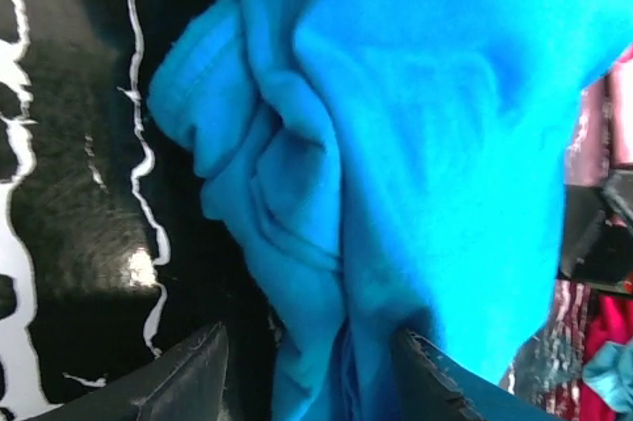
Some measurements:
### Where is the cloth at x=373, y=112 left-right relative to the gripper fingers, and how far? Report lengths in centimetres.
right by 1.7

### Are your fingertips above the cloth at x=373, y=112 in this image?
no

